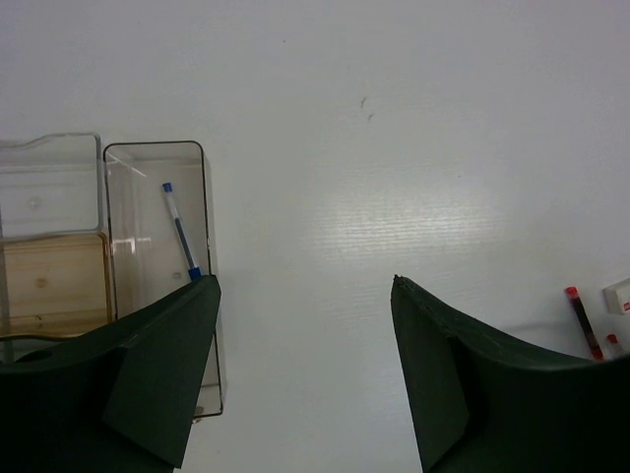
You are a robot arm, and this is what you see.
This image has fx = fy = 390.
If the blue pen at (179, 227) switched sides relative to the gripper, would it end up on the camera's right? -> yes
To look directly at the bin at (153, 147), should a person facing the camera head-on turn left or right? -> right
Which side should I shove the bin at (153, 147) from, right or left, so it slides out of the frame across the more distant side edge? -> left
